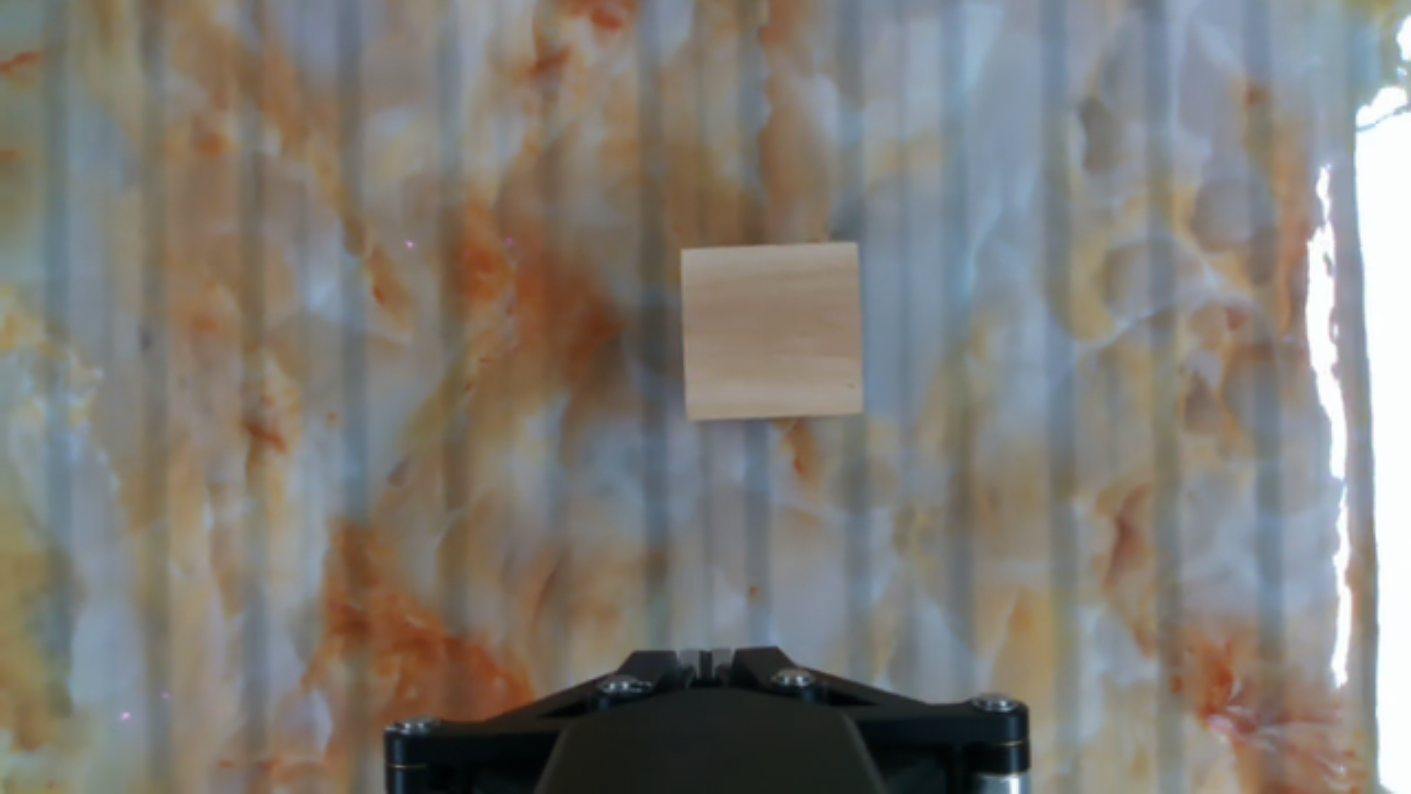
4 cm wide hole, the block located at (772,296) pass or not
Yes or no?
no

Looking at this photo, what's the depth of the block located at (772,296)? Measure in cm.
roughly 33.6 cm

